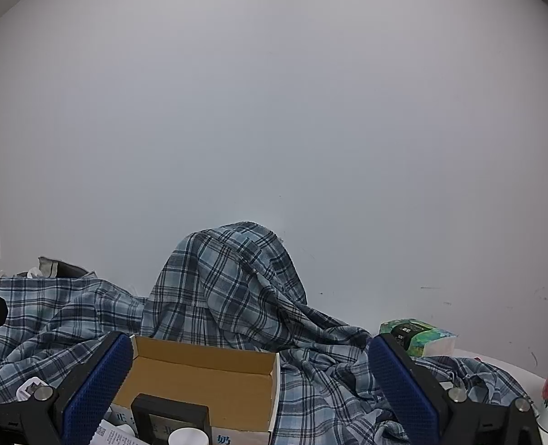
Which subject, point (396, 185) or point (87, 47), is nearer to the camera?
point (396, 185)

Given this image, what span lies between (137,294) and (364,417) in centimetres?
57.5

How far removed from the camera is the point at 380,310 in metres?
0.576

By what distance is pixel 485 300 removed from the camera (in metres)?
0.556

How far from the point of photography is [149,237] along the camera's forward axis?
24.02 inches

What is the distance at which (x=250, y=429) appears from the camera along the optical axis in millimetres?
204

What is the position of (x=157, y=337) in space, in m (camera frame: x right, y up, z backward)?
(-0.208, -0.203, -0.438)

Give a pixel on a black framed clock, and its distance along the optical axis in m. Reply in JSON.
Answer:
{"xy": [171, 417], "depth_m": 0.182}

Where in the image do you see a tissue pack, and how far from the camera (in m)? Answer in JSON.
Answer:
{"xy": [416, 336], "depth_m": 0.423}

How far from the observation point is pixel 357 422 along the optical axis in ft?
0.761

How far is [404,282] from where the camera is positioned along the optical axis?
0.575m

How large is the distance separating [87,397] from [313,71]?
696 millimetres

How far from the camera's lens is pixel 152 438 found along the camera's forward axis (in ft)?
0.603

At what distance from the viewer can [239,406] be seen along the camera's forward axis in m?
0.295

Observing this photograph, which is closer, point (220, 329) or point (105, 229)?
point (220, 329)

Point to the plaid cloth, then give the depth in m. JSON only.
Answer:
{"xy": [232, 277], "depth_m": 0.448}

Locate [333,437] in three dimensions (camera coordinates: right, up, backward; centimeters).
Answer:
(6.9, -21.9, -22.2)

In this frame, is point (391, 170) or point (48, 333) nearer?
point (48, 333)

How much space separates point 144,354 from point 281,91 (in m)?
0.609

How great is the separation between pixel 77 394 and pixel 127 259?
2.078 ft

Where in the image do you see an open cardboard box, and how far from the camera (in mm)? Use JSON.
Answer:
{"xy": [205, 381], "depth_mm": 345}
